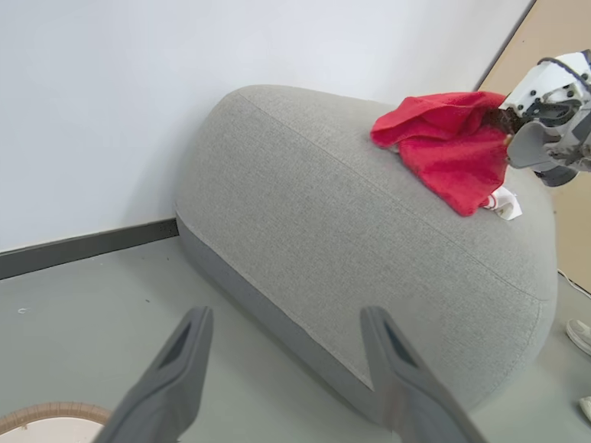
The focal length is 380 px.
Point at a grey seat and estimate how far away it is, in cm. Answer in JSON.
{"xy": [340, 222], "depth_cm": 45.6}
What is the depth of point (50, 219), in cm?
51.8
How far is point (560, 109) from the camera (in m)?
0.36
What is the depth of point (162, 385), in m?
0.08
